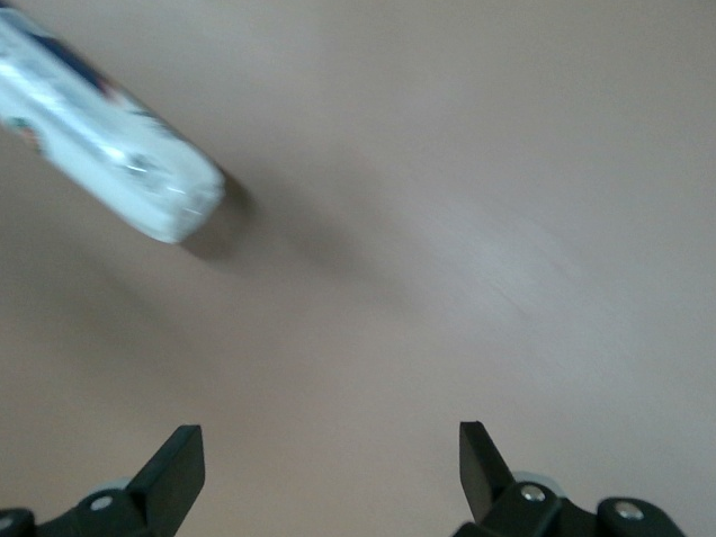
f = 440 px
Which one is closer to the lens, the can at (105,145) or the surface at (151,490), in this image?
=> surface at (151,490)
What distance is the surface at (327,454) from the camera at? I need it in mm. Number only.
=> 394
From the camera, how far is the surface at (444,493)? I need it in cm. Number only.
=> 39.0
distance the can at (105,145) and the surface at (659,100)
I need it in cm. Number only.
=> 41.7
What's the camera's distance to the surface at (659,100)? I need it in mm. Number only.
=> 334
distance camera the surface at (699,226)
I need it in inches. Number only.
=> 13.5
